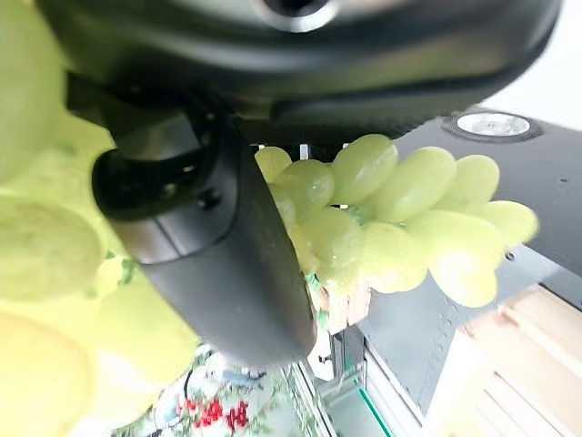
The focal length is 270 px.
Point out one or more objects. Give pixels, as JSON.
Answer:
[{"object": "grapes", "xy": [400, 209]}]

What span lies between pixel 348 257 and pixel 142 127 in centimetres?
6.7

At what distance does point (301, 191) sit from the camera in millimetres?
94

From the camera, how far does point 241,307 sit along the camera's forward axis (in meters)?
0.064

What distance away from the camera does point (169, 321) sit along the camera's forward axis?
67 millimetres

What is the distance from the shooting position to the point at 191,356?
0.236 ft

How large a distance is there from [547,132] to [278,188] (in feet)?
2.415

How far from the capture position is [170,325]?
6.7 cm

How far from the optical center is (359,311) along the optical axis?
67.6 cm

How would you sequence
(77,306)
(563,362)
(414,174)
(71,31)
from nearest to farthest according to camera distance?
1. (71,31)
2. (77,306)
3. (414,174)
4. (563,362)

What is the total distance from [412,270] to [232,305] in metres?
0.060

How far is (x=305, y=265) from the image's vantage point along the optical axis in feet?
0.297

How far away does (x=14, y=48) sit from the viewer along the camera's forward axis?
38 millimetres

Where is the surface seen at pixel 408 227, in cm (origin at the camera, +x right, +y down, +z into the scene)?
(4.2, 0.1, 9.7)

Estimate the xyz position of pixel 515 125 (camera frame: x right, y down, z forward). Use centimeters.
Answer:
(50.6, -22.3, 60.8)

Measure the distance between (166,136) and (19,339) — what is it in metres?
0.051

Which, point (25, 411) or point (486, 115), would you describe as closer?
point (25, 411)

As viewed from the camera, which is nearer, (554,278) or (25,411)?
(25,411)
